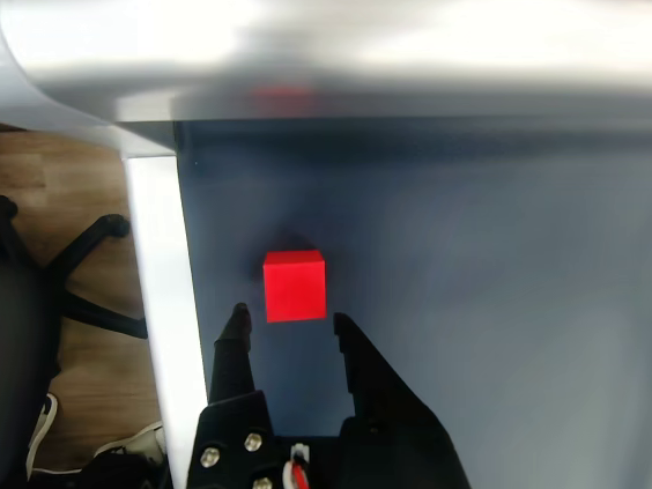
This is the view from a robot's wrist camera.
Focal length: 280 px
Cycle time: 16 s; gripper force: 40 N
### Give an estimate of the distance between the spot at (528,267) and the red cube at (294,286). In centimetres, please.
about 16.1 cm

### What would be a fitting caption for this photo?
Gripper poised over a small block

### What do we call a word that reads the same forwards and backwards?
A word that reads the same both ways is called a palindrome.

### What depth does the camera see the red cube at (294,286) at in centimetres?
about 14.5 cm

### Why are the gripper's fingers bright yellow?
They aren't yellow; the gripper's fingers are black.

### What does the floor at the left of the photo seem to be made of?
The floor seems to be made of wood or a wood-look material.

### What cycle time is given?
The cycle time given is 16 s.

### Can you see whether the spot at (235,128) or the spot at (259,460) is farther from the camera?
the spot at (235,128)

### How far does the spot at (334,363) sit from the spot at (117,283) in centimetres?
about 98.5 cm

